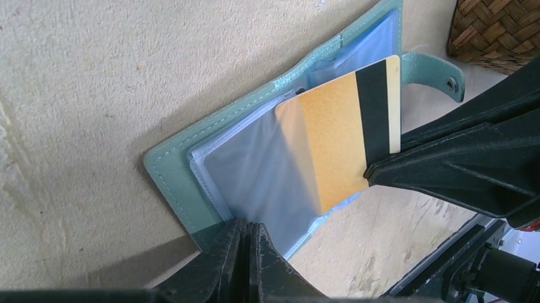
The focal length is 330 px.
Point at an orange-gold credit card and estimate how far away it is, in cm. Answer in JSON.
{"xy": [339, 119], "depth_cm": 15.3}
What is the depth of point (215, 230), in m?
0.145
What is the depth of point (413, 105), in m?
0.235
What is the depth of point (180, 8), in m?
0.112
